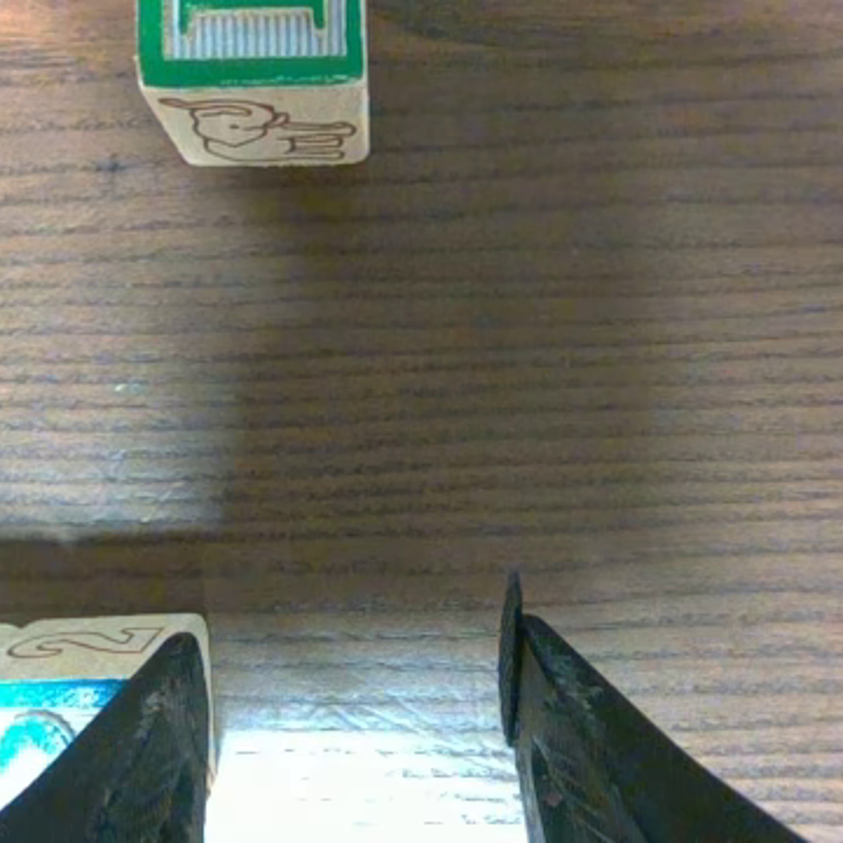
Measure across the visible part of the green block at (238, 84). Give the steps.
Real size ≈ 2.8 cm
Opposite edges: (139, 84), (368, 84)
Size in the image = 368 − 139 = 229 px
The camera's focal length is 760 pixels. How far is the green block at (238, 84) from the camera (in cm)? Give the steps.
Depth = focal length × real size ÷ size in the image = 760 × 2.8 ÷ 229 = 9.3 cm
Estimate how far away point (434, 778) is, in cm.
12.1
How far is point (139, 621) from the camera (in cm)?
11.7
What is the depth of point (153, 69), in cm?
9.2
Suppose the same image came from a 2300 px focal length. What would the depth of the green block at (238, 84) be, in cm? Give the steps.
Depth = focal length × real size ÷ size in the image = 2300 × 2.8 ÷ 229 = 28.1 cm
